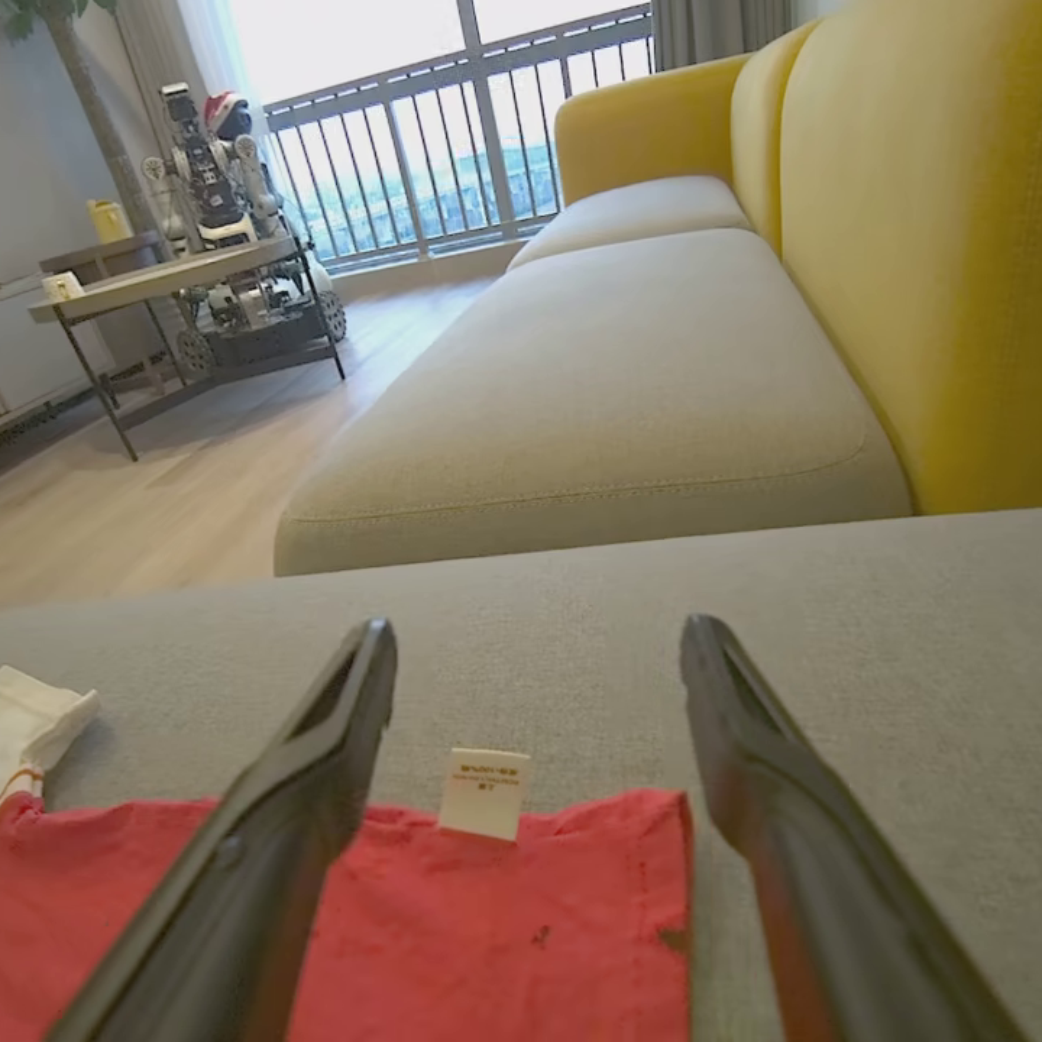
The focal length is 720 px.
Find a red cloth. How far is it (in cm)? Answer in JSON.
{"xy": [497, 928], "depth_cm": 21.1}
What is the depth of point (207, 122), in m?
2.640
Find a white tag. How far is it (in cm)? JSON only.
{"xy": [485, 792], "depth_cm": 25.7}
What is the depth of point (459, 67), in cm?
316.8
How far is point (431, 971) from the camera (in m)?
0.205
